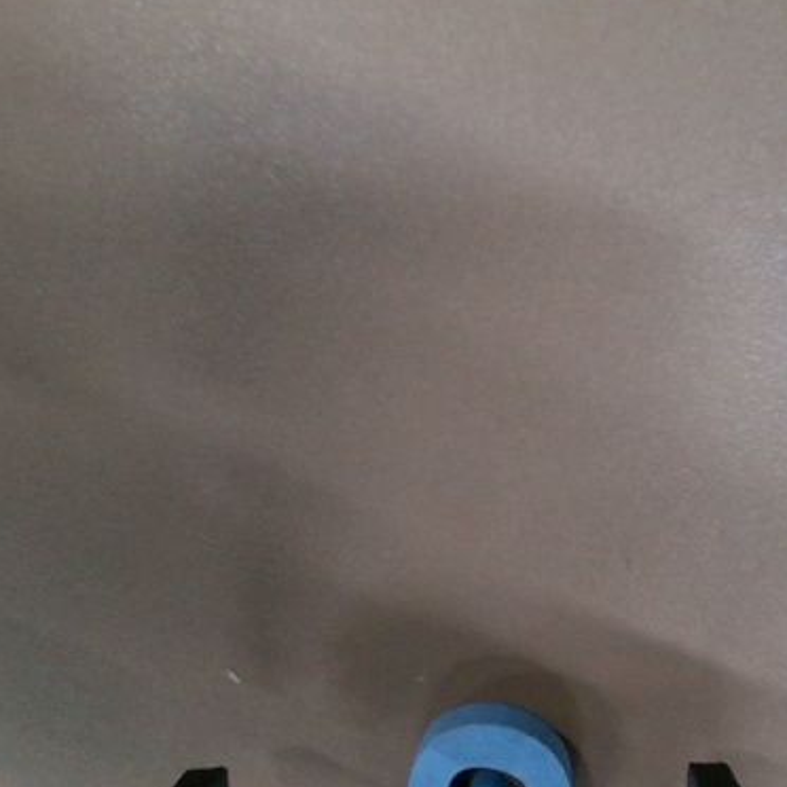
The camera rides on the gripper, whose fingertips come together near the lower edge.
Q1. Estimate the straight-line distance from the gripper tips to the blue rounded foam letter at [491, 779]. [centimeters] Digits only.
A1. 1.1

